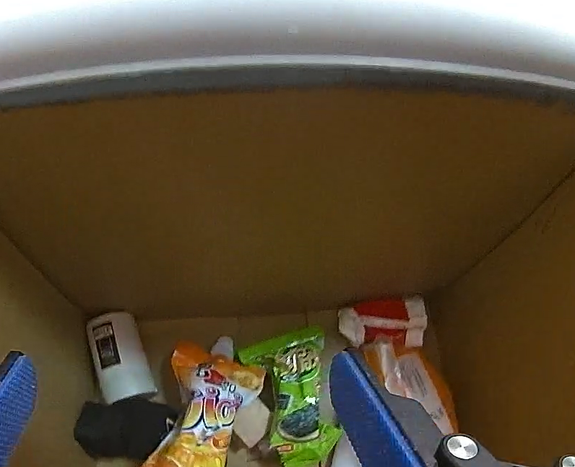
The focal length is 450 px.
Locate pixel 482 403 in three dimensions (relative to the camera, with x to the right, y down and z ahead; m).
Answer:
(0.179, 0.143, 0.345)

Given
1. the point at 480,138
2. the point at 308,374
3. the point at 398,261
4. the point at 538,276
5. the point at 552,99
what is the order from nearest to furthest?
the point at 552,99 < the point at 480,138 < the point at 538,276 < the point at 398,261 < the point at 308,374

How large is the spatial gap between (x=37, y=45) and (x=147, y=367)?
0.32m

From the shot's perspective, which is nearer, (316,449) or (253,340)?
(316,449)

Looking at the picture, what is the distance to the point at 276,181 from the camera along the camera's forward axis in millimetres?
210

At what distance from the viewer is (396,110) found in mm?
172

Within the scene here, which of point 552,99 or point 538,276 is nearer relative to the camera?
point 552,99

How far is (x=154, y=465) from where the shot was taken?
28.1 cm

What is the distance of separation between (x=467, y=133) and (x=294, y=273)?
172mm

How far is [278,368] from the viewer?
1.236 ft

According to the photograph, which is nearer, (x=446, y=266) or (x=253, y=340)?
(x=446, y=266)

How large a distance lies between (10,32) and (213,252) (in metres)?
0.19

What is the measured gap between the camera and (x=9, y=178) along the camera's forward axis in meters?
0.17

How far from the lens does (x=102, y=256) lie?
0.26 meters

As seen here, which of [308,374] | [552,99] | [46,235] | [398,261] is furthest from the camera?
[308,374]

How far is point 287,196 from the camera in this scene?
22.4 cm

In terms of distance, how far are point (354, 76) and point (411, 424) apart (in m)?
0.12

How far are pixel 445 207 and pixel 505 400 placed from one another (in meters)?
0.18

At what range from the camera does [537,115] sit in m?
0.18

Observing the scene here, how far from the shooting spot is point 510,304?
0.32m

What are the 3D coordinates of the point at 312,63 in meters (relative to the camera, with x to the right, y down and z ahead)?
(0.009, -0.050, 0.125)

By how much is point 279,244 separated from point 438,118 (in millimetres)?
131

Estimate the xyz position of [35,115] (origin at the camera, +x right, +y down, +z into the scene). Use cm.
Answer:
(-9.1, -4.5, 14.1)
